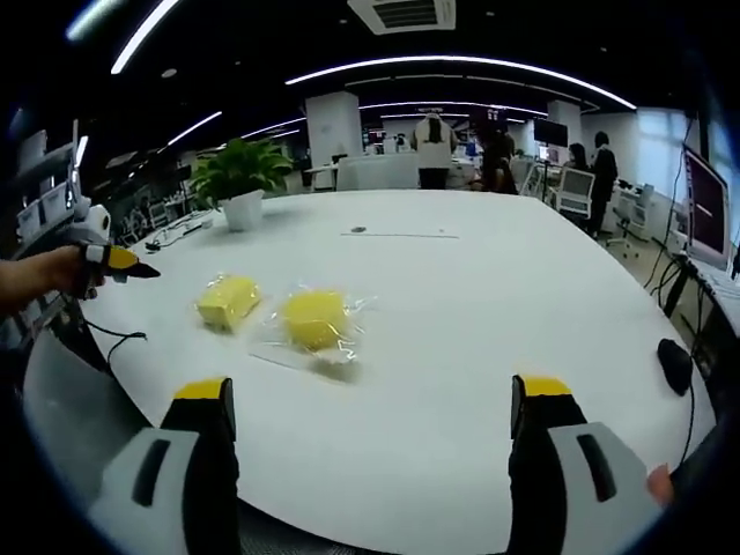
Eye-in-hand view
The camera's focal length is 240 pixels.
The distance between the lens and the rounder block near (315,318) is 26.8 cm.
In camera coordinates, the rectangular block near (227,301) has a depth of 30.4 cm.
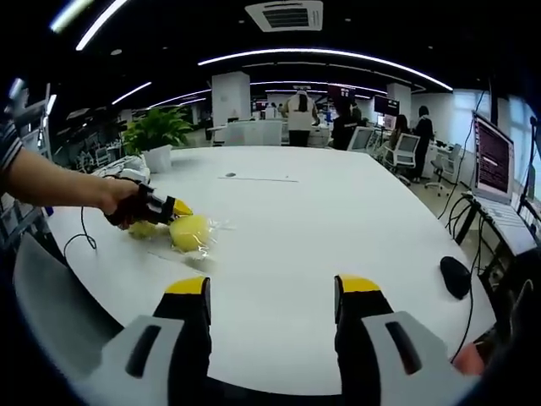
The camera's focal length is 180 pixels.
The distance between the lens and the round yellow silicone block near (190,232) is 29.7 cm.
In camera coordinates, the spot at pixel (230,74) has a depth of 426.7 cm.
